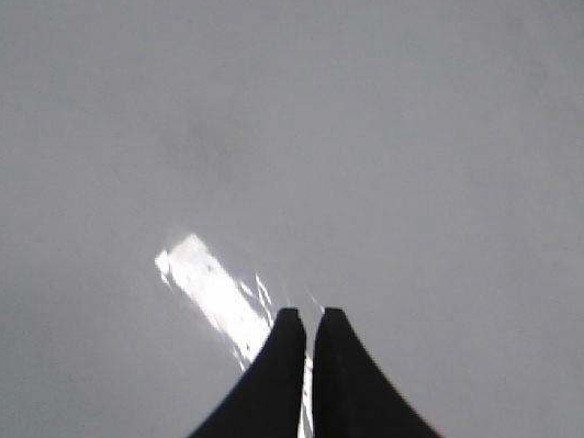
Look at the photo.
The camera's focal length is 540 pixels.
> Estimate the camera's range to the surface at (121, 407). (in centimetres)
22.2 cm
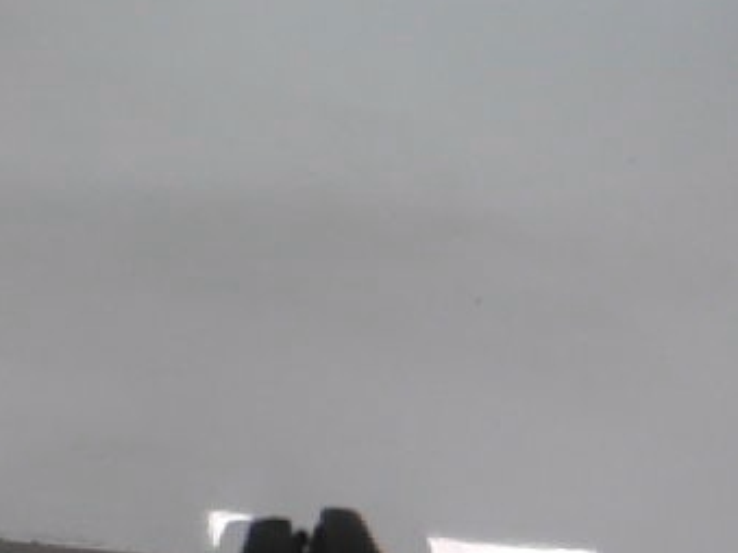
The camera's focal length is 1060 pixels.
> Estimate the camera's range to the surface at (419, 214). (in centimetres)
18.6 cm
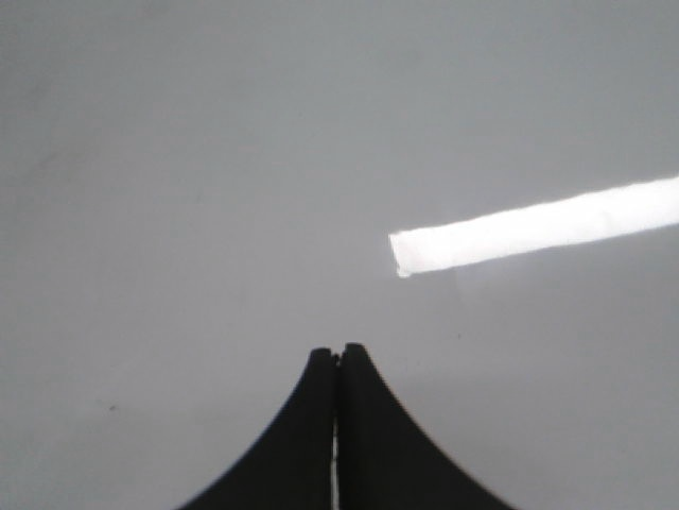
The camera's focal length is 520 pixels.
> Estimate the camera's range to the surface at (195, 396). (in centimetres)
25.4 cm
